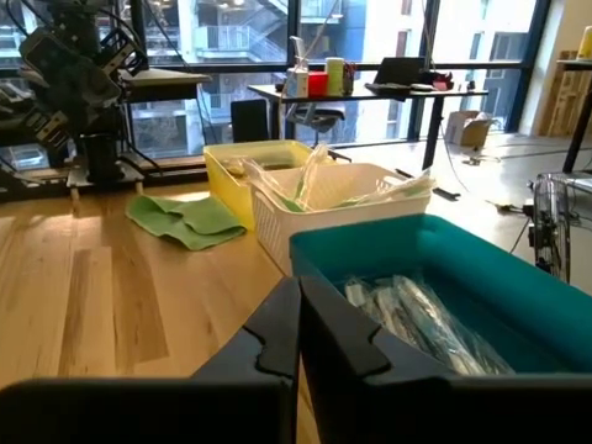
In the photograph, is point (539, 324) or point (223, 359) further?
point (539, 324)

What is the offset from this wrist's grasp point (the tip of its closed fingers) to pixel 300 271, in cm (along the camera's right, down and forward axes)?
(0.2, 3.0, 27.6)

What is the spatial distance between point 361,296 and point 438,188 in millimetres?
3143

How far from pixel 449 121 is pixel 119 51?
4.569 meters

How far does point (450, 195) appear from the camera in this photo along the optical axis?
3.198 m

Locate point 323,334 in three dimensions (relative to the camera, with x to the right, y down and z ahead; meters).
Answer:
(0.005, 0.021, 0.076)

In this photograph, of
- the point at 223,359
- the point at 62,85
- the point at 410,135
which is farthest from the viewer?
the point at 410,135

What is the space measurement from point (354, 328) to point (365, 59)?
4.352 meters

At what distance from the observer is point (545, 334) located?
0.360 meters

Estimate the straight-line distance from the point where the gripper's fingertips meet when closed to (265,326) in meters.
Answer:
0.036

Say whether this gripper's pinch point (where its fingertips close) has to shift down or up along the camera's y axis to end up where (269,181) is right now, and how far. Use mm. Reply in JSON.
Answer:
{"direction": "up", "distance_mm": 68}

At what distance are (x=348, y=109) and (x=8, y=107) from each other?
3.565m

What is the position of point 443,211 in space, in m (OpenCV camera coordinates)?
(1.028, -0.074, 2.885)

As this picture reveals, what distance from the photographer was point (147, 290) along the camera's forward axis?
417 millimetres

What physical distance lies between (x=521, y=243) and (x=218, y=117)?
8.717 feet

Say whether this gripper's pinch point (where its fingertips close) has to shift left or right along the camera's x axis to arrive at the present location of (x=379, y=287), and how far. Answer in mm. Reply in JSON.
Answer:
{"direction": "right", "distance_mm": 81}

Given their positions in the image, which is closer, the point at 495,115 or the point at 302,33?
the point at 302,33

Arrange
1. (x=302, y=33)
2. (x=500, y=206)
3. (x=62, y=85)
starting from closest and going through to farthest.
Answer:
(x=62, y=85) < (x=500, y=206) < (x=302, y=33)

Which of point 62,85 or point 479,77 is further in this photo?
point 479,77

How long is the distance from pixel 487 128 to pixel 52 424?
5.105 m

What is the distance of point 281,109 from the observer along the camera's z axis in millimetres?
2587

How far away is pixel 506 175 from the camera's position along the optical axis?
3.705 metres

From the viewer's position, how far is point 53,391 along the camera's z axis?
33 millimetres

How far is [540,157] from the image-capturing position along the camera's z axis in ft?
14.262

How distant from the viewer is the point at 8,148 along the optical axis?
0.950 m

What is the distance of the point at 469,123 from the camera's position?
443.6cm

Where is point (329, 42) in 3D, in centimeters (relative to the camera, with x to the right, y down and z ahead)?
(32.0, -172.6, 385.9)
